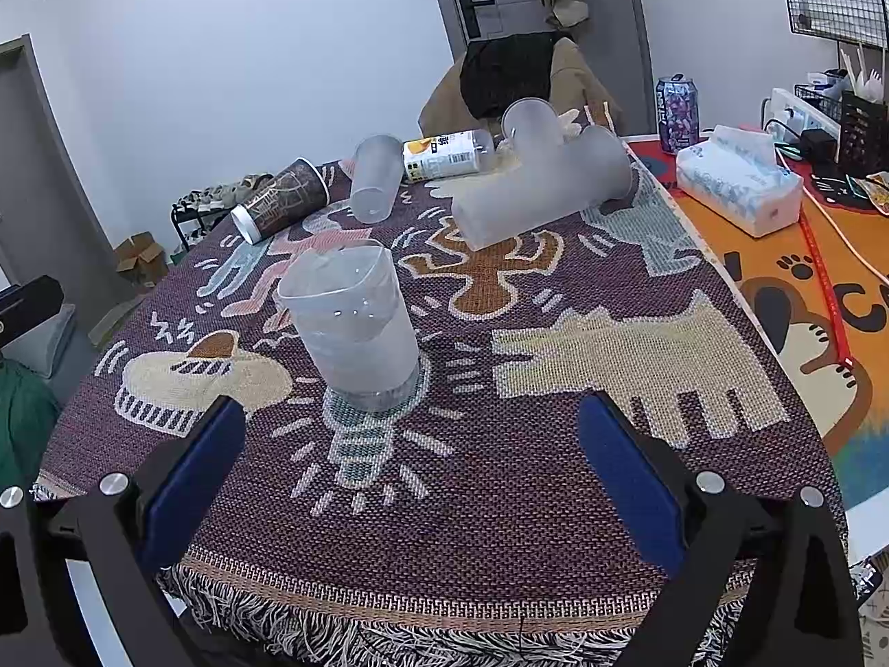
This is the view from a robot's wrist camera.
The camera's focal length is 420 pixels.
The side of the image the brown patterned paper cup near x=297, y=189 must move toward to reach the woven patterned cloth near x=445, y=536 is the right.
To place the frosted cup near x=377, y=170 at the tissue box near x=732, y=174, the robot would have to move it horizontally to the right in the image.
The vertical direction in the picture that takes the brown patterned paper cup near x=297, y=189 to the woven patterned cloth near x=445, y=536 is down.
